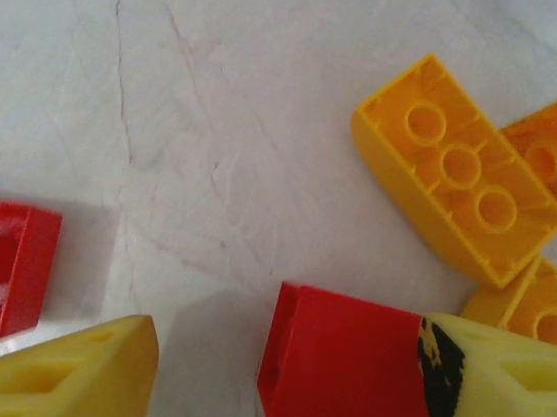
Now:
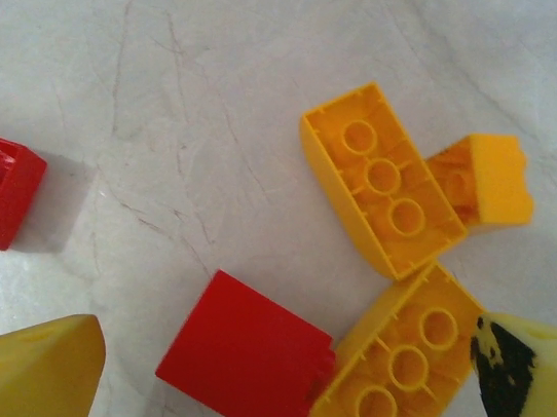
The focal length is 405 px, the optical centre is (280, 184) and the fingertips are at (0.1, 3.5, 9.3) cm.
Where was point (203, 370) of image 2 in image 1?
out of view
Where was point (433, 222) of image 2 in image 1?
[526, 210]
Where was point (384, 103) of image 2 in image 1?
[448, 78]
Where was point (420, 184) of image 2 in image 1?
[505, 168]
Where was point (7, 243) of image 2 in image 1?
[36, 318]
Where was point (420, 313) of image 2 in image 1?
[532, 319]
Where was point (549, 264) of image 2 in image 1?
out of view
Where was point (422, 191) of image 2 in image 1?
[508, 176]
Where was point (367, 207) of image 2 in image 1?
[450, 205]
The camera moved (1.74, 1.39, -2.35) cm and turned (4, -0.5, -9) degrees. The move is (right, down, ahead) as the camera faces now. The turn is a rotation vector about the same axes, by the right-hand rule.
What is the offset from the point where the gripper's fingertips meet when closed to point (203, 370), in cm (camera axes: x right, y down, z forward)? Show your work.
Same point in image 1: out of view, so can't triangulate
Depth by eye ~ 10.4 cm
Right of the camera = (x - centre x) * depth / focal length = (203 - 280) * 10.4 / 405 = -2.0 cm
Down from the camera = (y - centre y) * depth / focal length = (370 - 184) * 10.4 / 405 = 4.8 cm
From the fingertips = (right, down, depth) - fingertips = (-2.0, 4.8, 10.4) - (0.1, 3.5, 9.3) = (-2.1, 1.3, 1.1) cm
Between the fingers? maybe
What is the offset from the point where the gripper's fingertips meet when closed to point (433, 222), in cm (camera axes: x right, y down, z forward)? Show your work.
Same point in image 1: (526, 210)
Lens distortion: small
With the camera's turn undone = (526, 210) rotated by (-4, 0.5, 9) degrees = (524, 278)
Parallax in x = 524 - 433 = 91 px
Pixels from centre = 524 - 280 = 244 px
Depth = (focal length * move right - pixels from centre * move ahead) / parallax = (405 * 1.74 - 244 * (-2.35)) / 91 = (704.7 - (-573.4)) / 91 = 1278.1 / 91 = 14.0 cm
Right of the camera = (x - centre x) * depth / focal length = (433 - 280) * 14.0 / 405 = 5.3 cm
Down from the camera = (y - centre y) * depth / focal length = (222 - 184) * 14.0 / 405 = 1.3 cm
From the fingertips = (right, down, depth) - fingertips = (5.3, 1.3, 14.0) - (0.1, 3.5, 9.3) = (5.2, -2.2, 4.7) cm
Between the fingers? no
